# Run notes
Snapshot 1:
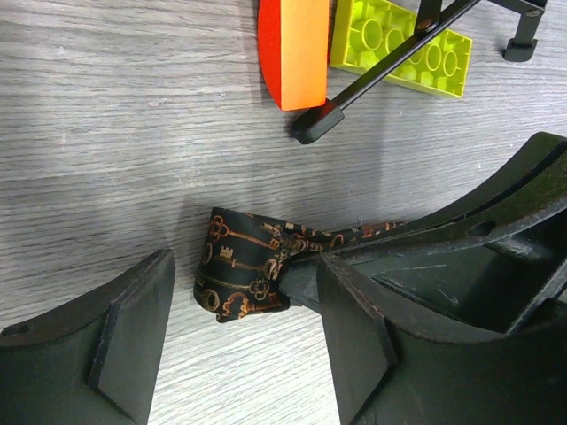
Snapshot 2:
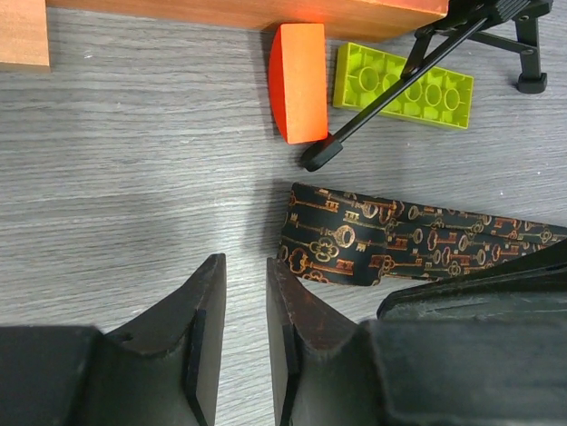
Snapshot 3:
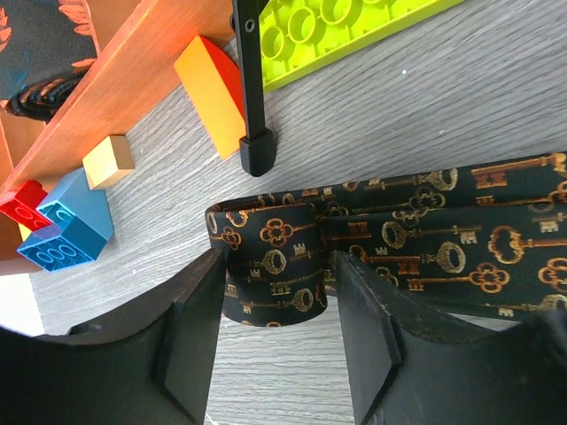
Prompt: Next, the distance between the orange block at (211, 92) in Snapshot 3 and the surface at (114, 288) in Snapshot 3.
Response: It comes to 0.212 metres.

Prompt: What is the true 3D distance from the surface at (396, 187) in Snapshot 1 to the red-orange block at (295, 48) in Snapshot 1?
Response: ~0.112 metres

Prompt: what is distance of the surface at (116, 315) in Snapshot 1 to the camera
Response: Maybe 0.083 metres.

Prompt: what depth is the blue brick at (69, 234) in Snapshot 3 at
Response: It's roughly 0.272 metres from the lens.

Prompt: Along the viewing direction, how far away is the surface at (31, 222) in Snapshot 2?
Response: About 0.153 metres from the camera.

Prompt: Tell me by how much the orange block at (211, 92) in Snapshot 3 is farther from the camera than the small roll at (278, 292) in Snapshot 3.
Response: Around 0.040 metres, I think.

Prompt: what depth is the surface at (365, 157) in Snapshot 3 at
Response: The depth is 0.153 metres.

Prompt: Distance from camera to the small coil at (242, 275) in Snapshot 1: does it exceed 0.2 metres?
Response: no

